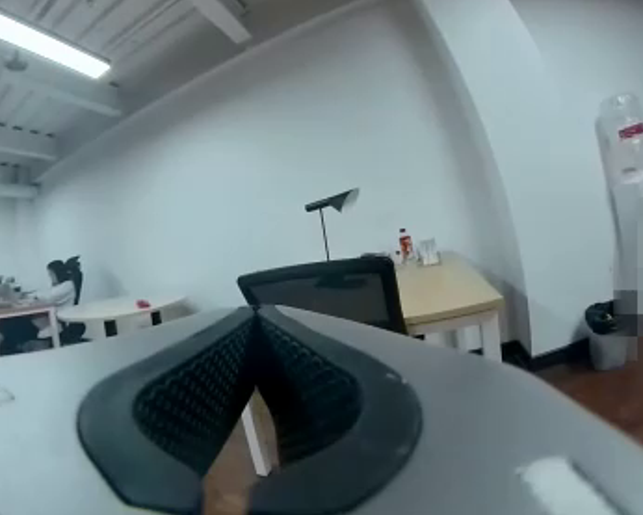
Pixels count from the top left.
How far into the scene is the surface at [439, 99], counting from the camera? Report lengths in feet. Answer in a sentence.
Measured from the camera, the surface at [439, 99] is 5.4ft away.
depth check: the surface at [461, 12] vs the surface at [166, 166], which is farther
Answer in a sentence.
Between the surface at [461, 12] and the surface at [166, 166], the greater distance from the camera belongs to the surface at [166, 166].
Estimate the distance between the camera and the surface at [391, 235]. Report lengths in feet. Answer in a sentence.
In camera coordinates, the surface at [391, 235] has a depth of 6.3ft.
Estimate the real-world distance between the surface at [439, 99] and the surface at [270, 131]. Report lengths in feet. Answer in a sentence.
The surface at [439, 99] and the surface at [270, 131] sit about 4.1ft from each other.
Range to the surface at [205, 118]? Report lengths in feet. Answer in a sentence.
In this image, the depth of the surface at [205, 118] is roughly 7.0ft.
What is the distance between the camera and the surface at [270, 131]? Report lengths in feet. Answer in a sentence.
The range from the camera to the surface at [270, 131] is 6.5ft.
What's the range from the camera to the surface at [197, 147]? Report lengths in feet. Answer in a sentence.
The distance between the lens and the surface at [197, 147] is 7.2ft.
